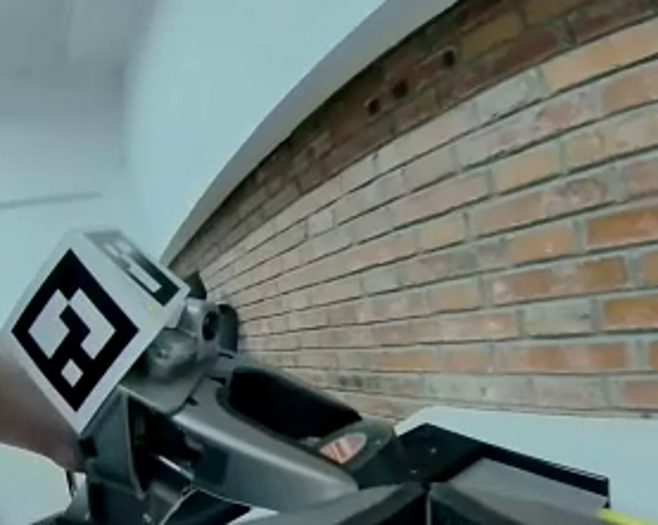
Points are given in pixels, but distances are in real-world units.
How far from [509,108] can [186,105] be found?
1143 mm

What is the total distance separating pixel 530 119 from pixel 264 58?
23.12 inches

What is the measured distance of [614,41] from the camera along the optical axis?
33.0cm

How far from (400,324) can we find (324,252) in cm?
28.8

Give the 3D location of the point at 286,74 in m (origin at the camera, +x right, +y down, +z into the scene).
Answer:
(-0.097, -0.369, 0.700)

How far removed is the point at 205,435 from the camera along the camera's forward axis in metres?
0.149

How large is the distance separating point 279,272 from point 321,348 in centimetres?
27.8

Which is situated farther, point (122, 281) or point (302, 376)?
point (302, 376)

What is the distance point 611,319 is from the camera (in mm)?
369

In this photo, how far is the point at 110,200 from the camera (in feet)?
8.237

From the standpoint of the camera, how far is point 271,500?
0.145 m

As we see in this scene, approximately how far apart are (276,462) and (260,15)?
3.011ft

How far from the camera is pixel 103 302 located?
14.9 cm

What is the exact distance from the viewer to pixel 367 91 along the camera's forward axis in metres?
0.713

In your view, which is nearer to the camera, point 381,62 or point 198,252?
point 381,62

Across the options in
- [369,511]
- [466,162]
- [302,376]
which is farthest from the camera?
[302,376]

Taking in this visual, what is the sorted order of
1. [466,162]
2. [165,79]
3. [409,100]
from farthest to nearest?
1. [165,79]
2. [409,100]
3. [466,162]

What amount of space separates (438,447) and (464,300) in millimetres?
296

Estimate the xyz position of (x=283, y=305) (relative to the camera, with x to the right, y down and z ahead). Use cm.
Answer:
(-13.9, 12.9, 111.8)

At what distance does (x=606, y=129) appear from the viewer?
0.356 m

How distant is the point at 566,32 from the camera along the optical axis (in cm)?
38.1

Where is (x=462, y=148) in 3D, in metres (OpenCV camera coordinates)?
(0.207, -0.191, 0.547)

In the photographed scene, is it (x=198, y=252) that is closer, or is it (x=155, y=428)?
(x=155, y=428)
